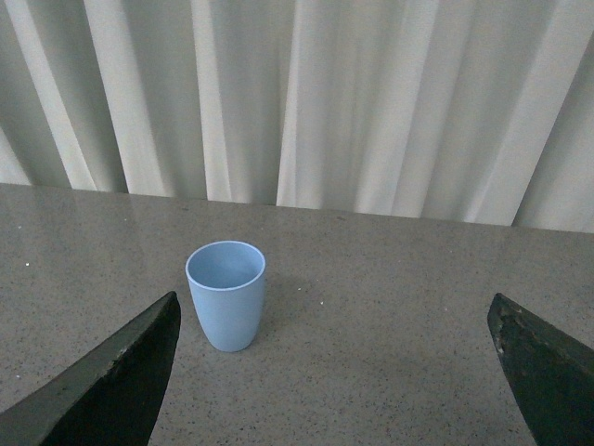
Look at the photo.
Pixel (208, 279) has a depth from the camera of 41 centimetres.
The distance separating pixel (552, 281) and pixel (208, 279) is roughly 48 centimetres.
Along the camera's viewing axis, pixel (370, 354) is 41 centimetres out.
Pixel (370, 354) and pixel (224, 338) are 16 centimetres apart.
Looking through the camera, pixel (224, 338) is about 39 centimetres away.
